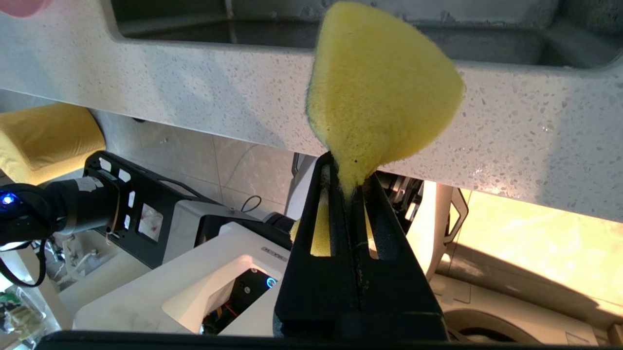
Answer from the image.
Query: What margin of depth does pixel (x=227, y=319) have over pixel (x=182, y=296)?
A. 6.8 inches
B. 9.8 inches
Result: A
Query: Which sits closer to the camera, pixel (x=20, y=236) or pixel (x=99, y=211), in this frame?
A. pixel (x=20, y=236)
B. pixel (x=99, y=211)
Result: A
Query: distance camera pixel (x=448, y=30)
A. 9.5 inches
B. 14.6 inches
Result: B
